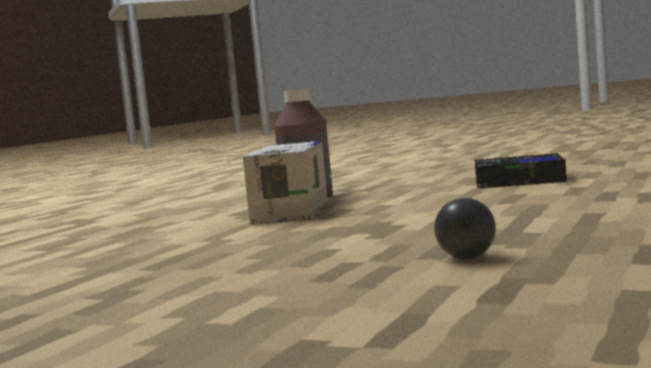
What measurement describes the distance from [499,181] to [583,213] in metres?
0.215

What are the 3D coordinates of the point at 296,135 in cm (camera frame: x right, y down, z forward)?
(-3.3, -5.5, 95.4)

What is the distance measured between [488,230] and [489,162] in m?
0.396

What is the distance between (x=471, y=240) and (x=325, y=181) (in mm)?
392

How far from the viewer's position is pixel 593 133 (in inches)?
59.11

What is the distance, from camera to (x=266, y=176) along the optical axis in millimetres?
821

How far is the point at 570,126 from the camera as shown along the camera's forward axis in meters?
1.729

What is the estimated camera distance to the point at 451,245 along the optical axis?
565mm

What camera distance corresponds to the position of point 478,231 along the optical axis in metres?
0.558

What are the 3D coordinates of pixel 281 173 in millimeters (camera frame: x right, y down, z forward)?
(-43, -10, 818)

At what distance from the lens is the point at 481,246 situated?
563 mm

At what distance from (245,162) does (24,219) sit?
0.385 meters

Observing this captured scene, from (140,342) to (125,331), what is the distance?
0.030 meters

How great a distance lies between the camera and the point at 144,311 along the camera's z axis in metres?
0.520

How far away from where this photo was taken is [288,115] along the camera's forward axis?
96.3 cm

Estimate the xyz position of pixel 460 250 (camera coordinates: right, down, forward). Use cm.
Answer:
(9.2, 4.5, 56.4)

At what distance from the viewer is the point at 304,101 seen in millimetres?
970

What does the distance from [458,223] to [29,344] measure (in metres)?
0.280
